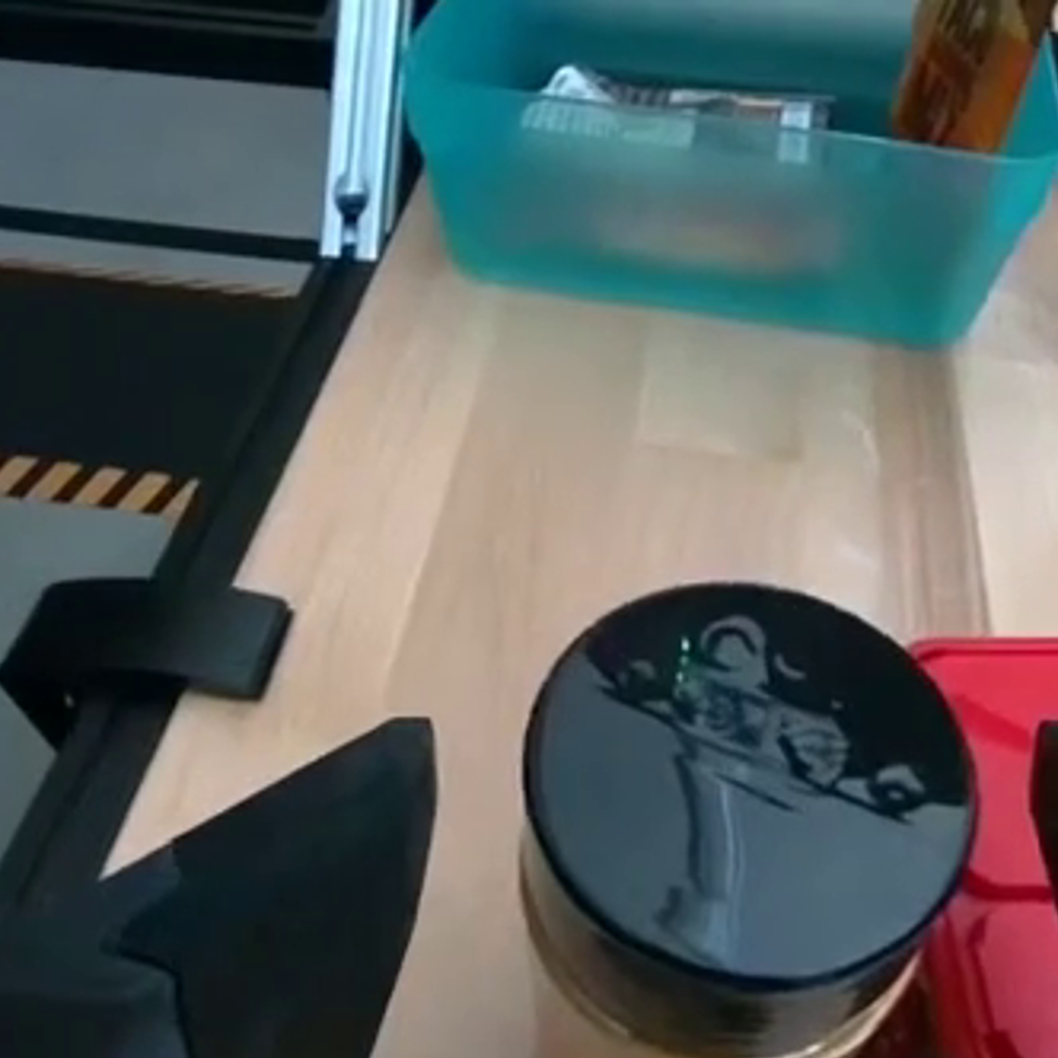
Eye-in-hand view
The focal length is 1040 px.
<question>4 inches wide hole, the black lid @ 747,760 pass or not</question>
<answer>Yes.</answer>
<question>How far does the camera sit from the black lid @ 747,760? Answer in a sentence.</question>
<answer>The depth of the black lid @ 747,760 is 3.9 inches.</answer>
